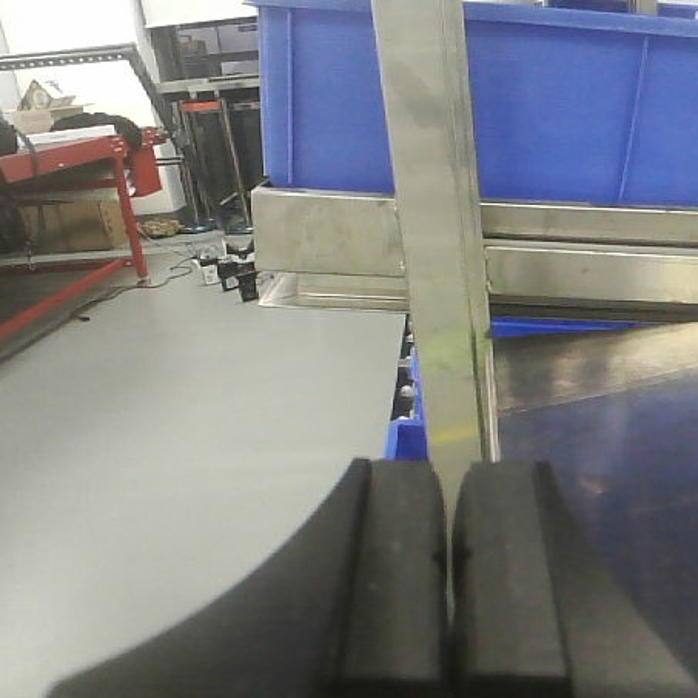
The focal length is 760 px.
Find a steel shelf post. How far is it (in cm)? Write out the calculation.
Position in the image: (436, 233)
Edge pixels: (404, 256), (482, 247)
Size in the image = sqrt((482 - 404)**2 + (256 - 247)**2) = 79 px
Physical size ~ 6.1 cm
Depth = focal length * physical size / size in the image = 760 * 6.1 / 79 = 58.7 cm
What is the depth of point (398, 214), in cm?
61.4
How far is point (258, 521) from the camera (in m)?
1.675
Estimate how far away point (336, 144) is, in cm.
65.4
